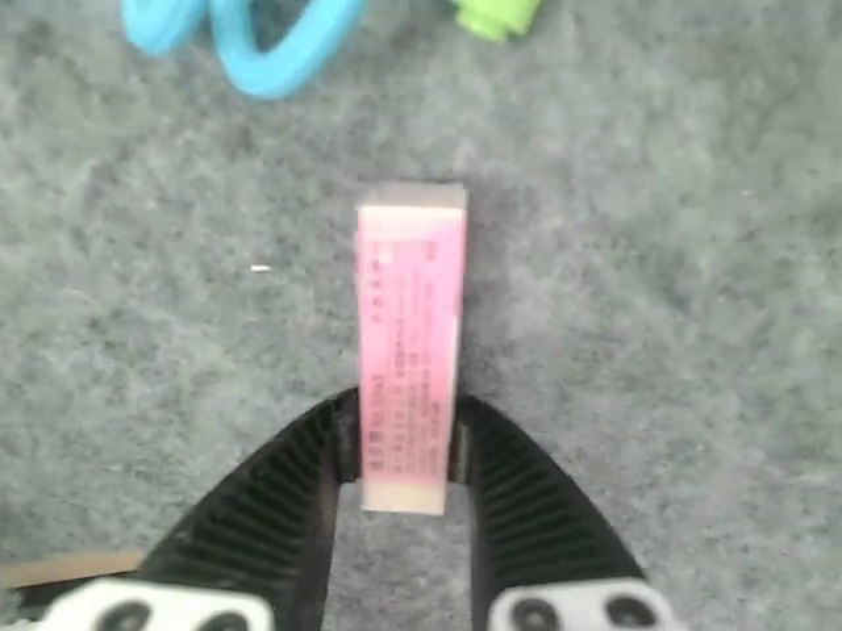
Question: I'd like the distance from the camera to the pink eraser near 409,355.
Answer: That's 102 mm.

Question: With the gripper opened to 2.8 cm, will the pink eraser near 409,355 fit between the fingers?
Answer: yes

